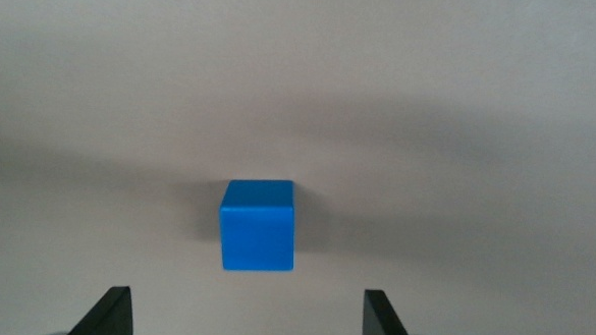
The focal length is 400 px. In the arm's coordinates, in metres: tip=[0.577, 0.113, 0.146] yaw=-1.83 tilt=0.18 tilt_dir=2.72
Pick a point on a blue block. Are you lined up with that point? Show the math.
Blue block: pixel (256, 212)
Where the gripper would land: (264, 193)
Error right in the image ≈ -0.004 m
Error up in the image ≈ -0.007 m
Image right, in the arm's axes = (cos(yaw), sin(yaw)) = (cos(-1.83), sin(-1.83)) = (-0.256, -0.967)
Image up, in the arm's axes = (-sin(yaw), cos(yaw)) = (0.967, -0.256)
Move = error right × image right + error up × image up = -0.004 × (-0.256, -0.967) + (-0.007) × (0.967, -0.256) = (-0.006, 0.006) m
New position = tip + move = (0.577, 0.113) + (-0.006, 0.006) = (0.571, 0.119) m
Length of the move = √((-0.006)² + 0.006²) = 0.008 m
Lined up (within 0.02 m)? 0.008 < 0.02, so yes
